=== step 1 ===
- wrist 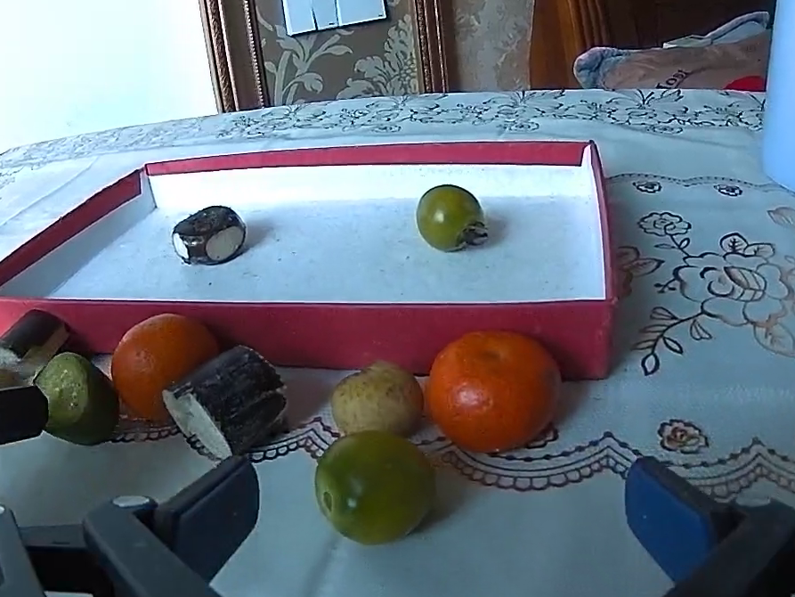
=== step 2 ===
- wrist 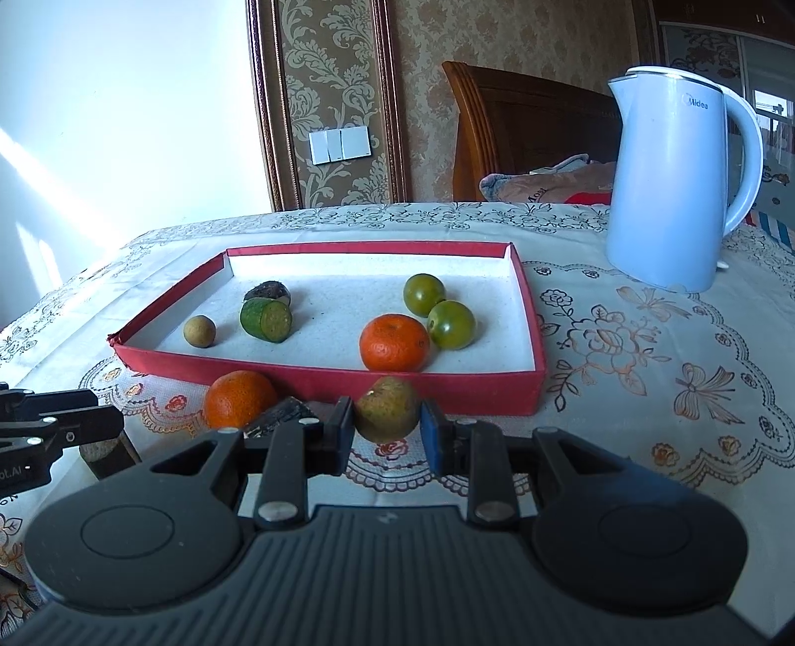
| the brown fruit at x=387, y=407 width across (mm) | 26 |
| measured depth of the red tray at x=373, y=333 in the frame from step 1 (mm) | 247 |
